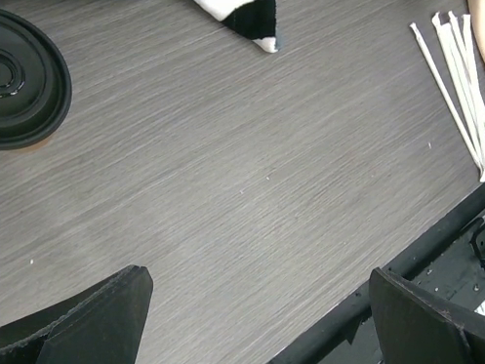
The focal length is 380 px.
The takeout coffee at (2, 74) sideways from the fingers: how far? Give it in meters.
0.159 m to the left
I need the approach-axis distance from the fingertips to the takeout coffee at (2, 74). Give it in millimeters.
142 mm
